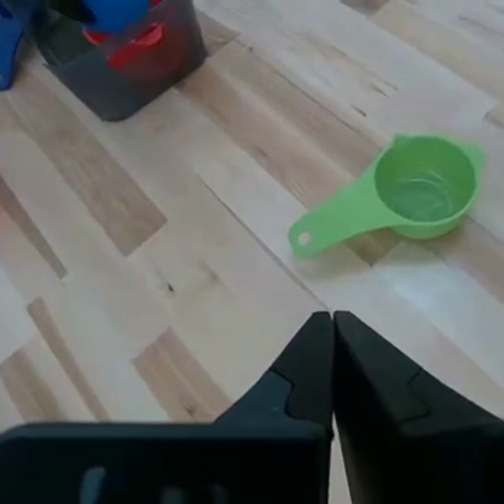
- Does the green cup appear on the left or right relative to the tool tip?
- The green cup? right.
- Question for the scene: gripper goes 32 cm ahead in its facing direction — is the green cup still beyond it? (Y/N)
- N.
